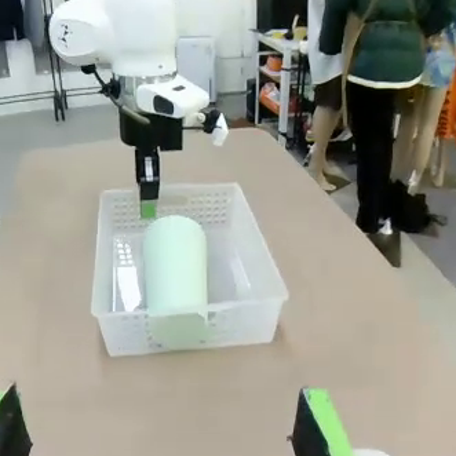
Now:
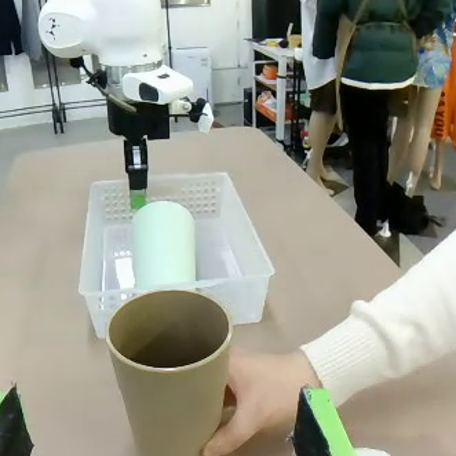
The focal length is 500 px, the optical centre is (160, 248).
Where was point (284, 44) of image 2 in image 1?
[289, 36]
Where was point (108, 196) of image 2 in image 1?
[118, 205]
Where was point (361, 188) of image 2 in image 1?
[365, 187]
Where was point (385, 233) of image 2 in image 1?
[386, 231]
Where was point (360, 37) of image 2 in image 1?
[368, 36]
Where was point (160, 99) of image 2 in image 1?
[175, 113]
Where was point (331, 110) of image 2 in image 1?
[335, 106]
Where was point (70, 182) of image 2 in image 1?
[77, 184]
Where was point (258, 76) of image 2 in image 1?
[262, 67]
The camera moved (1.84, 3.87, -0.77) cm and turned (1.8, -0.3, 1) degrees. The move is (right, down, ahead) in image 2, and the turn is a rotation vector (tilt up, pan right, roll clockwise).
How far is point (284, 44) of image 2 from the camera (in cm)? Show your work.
Same point in image 1: (289, 36)
Lens distortion: too large to triangulate
Estimated depth ≈ 314.9 cm
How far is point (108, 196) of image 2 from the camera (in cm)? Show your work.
Same point in image 1: (118, 205)
Lens distortion: small
With the camera's turn undone = (118, 205) rotated by (-1.8, 0.3, -1) degrees = (120, 222)
Shift in y = 222 - 196 = 26 px
Pixels from centre = 222 - 248 = -26 px
Depth = (focal length · move down - pixels from centre · move ahead) / shift = (500 · 3.87 - (-26) · (-0.77)) / 26 = (1935 - 20.02) / 26 = 1914.98 / 26 = 73.7 cm
